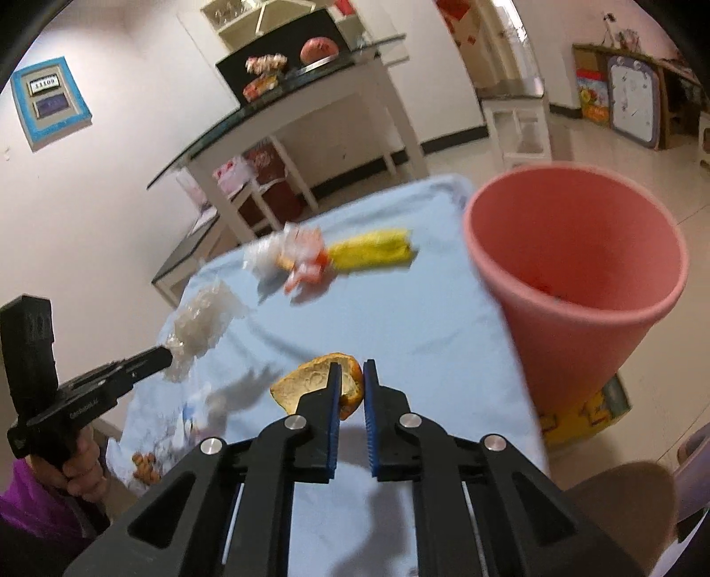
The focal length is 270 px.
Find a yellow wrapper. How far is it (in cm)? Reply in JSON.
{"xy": [373, 249], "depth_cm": 28.0}
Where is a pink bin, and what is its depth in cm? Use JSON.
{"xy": [582, 259], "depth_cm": 26.0}
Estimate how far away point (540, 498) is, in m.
0.042
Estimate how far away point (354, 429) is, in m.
0.168
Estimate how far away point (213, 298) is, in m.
0.200
